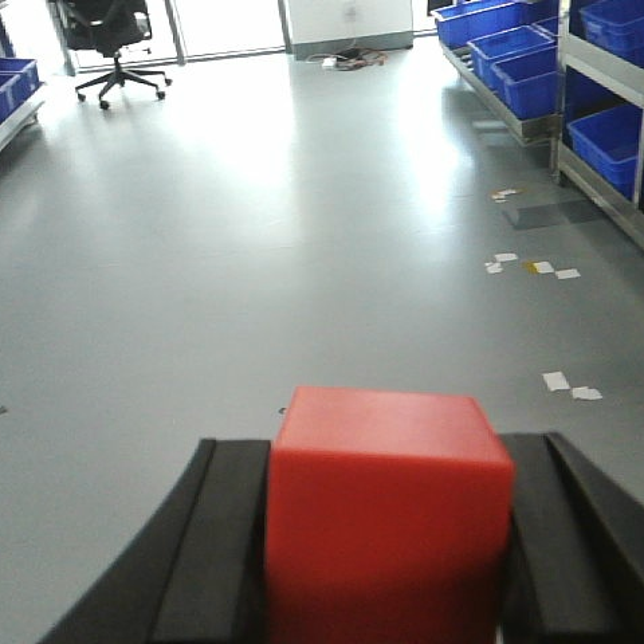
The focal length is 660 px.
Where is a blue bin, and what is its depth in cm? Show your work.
Position in the image: (527, 34)
Edge pixels: (474, 72), (531, 27)
Size in pixels = √((531 - 474)² + (72 - 27)²) = 73 px
True size ≈ 35.6 cm
Distance from the camera = focal length · true size / size in pixels = 660 · 35.6 / 73 = 321.9 cm
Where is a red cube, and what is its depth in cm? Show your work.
Position in the image: (391, 499)
Edge pixels: (267, 514), (507, 523)
Size in pixels = √((507 - 267)² + (523 - 514)²) = 240 px
True size ≈ 3.2 cm
Distance from the camera = focal length · true size / size in pixels = 660 · 3.2 / 240 = 8.8 cm
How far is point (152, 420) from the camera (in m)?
1.643
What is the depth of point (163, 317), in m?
2.036
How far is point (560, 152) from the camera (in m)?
2.513
